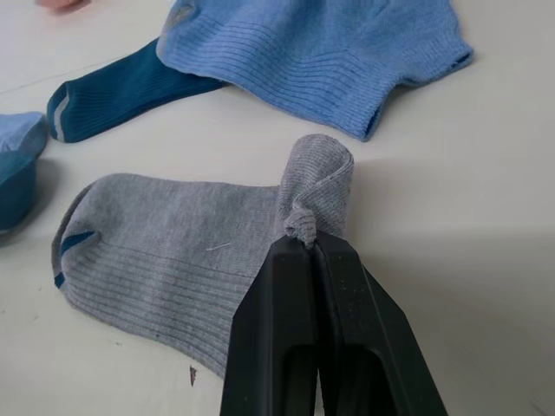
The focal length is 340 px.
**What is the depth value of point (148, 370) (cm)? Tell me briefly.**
Looking through the camera, point (148, 370) is about 13.6 cm away.

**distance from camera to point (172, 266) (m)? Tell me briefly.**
The camera sees point (172, 266) at a depth of 0.151 m.

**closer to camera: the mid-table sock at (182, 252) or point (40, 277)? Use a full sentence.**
In this photo, of the mid-table sock at (182, 252) and point (40, 277), the one closer to the camera is the mid-table sock at (182, 252).

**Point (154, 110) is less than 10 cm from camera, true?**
No

